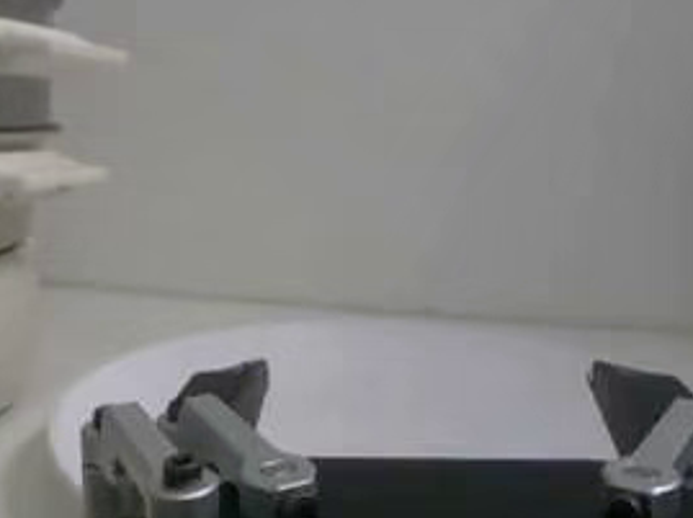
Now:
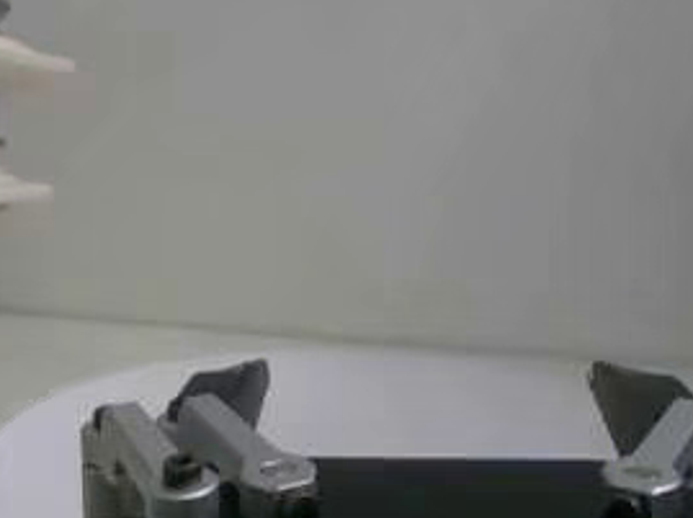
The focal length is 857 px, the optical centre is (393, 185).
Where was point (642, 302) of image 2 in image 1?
[657, 274]
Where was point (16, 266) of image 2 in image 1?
[55, 241]
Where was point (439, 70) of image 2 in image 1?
[461, 50]
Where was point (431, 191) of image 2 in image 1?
[453, 168]
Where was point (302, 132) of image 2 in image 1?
[329, 111]
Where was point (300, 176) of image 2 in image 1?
[326, 153]
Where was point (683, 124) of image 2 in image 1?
out of view
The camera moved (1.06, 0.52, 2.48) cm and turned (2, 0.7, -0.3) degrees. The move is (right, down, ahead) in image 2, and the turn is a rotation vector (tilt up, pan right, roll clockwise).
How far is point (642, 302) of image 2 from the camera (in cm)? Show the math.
In image 1: (657, 274)
Lens distortion: small
With the camera's turn undone = (657, 274) rotated by (-2, -0.7, 0.3) degrees = (646, 305)
Parallax in x = 646 - 642 = 4 px, too small to triangulate
Depth by eye ≈ 70.6 cm
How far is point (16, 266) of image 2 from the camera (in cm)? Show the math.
In image 1: (55, 241)
Lens distortion: small
With the camera's turn undone = (55, 241) rotated by (-2, -0.7, 0.3) degrees = (41, 270)
Parallax in x = 41 - 16 = 25 px
Pixels from centre = 41 - 393 = -352 px
Depth = (focal length * move right - pixels from centre * move ahead) / parallax = (857 * 1.06 - (-352) * 2.48) / 25 = (908.42 - (-872.96)) / 25 = 1781.38 / 25 = 71.3 cm
